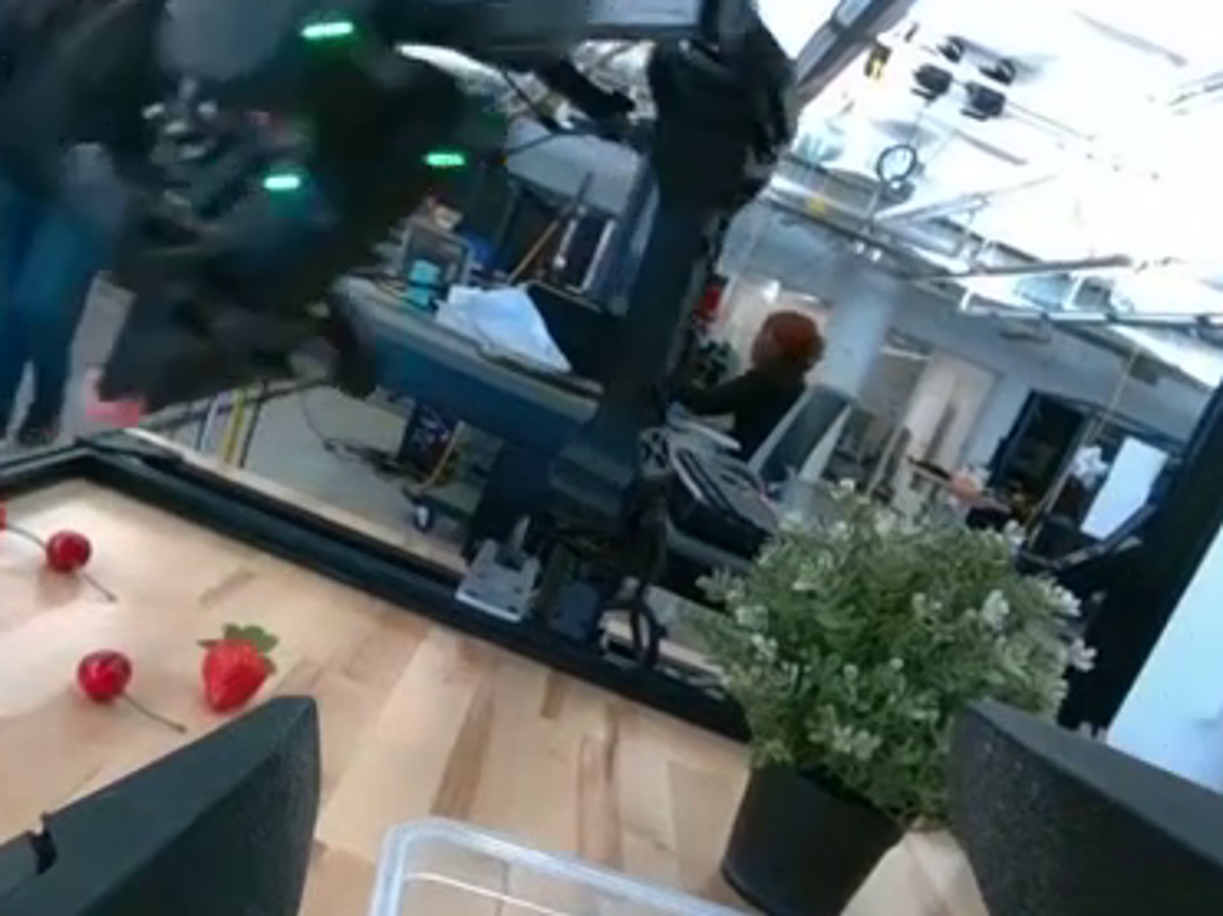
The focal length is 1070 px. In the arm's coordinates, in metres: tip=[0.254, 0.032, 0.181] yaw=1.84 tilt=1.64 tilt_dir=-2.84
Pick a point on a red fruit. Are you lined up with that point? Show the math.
Red fruit: at (107, 667)
Going straight down, the gripper lands: below the picture
Offset right in the picture ≈ -0.150 m
Offset up in the picture ≈ 0.361 m
Picture right, in the arm's axes = (cos(yaw), sin(yaw)) = (cos(1.84), sin(1.84)) = (-0.266, 0.964)
Picture up, in the arm's axes = (-sin(yaw), cos(yaw)) = (-0.964, -0.266)
Move = offset right × picture right + offset up × picture up = -0.150 × (-0.266, 0.964) + 0.361 × (-0.964, -0.266) = (-0.308, -0.241) m
Target = tip + move = (0.254, 0.032) + (-0.308, -0.241) = (-0.054, -0.209) m
Distance to move = √((-0.308)² + (-0.241)²) = 0.391 m
Lined up (within 0.02 m)? 0.391 ≥ 0.02, so no
